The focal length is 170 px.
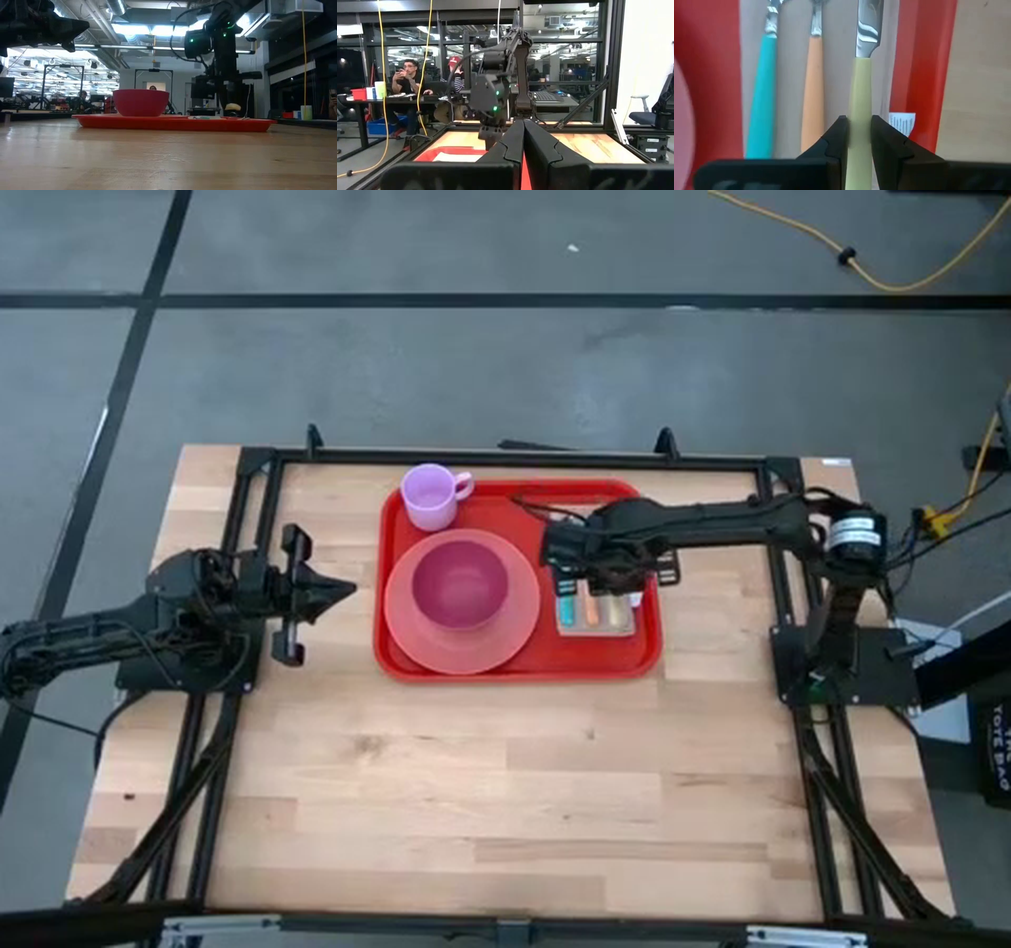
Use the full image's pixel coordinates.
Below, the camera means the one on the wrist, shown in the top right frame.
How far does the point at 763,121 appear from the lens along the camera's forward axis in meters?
0.132

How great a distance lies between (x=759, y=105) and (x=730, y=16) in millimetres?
71

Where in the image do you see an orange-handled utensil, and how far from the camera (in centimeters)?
[811, 89], 13.6 centimeters

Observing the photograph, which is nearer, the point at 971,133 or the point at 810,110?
the point at 810,110

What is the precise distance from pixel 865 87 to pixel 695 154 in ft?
0.502

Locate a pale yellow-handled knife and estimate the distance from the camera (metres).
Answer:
[862,64], 0.108 metres

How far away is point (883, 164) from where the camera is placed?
0.077m

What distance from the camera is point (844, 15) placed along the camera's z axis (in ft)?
0.436

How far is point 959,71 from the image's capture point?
158mm

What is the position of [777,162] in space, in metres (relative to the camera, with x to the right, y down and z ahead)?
(-0.013, 0.014, 0.035)

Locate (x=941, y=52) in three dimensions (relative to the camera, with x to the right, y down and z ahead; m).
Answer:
(0.080, -0.034, 0.136)

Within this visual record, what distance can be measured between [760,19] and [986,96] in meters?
0.216

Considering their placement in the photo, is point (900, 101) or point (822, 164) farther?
point (900, 101)

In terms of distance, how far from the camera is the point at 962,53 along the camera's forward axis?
15.6 cm

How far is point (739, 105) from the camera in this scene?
0.141 metres

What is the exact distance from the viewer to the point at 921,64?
0.470ft

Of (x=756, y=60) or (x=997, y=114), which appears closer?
(x=756, y=60)

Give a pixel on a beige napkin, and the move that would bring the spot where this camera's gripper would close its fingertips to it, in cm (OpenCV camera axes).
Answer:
(835, 68), offset (-1.6, -4.0, 3.0)

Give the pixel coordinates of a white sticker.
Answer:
(902,124)

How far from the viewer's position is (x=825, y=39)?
0.135 m

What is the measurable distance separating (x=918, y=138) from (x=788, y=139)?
0.371 ft

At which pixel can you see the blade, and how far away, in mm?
(866, 26), 111 mm

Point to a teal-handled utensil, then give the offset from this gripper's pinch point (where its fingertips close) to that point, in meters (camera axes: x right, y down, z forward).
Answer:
(760, 89), offset (-0.072, -0.023, 0.021)
